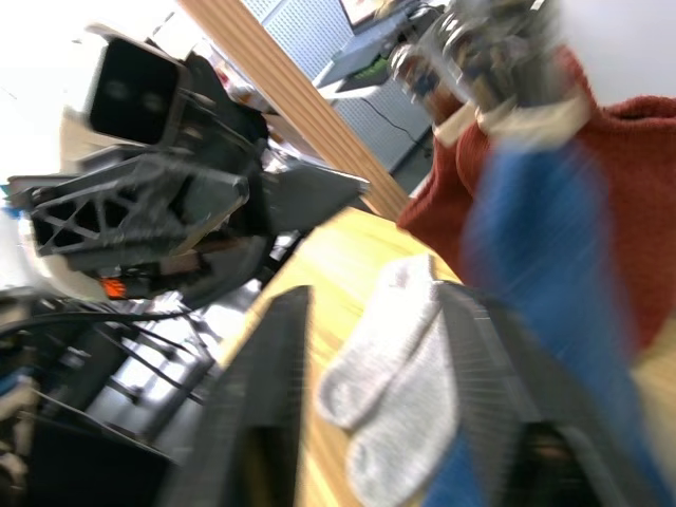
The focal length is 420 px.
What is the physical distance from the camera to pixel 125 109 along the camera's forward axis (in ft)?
0.539

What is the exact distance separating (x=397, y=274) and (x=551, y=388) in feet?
1.337

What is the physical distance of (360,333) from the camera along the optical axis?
0.439 meters

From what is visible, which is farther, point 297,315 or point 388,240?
point 388,240

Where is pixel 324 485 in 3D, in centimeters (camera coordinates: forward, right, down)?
(36.3, -1.4, 20.9)

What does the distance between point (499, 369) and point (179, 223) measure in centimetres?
11.9

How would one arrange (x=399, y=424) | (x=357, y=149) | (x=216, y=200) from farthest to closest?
(x=357, y=149) > (x=399, y=424) > (x=216, y=200)

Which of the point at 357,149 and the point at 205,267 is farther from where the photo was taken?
the point at 357,149

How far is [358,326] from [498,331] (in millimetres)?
381

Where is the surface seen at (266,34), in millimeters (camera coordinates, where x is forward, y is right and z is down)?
(466, -84, -247)

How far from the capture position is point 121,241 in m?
0.140

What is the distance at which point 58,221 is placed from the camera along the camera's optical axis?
143 millimetres

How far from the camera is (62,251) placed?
14.7 cm

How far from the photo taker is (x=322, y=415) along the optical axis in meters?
0.418

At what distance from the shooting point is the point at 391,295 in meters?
0.451

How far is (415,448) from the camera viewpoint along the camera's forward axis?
12.49 inches

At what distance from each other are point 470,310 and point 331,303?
0.468 metres
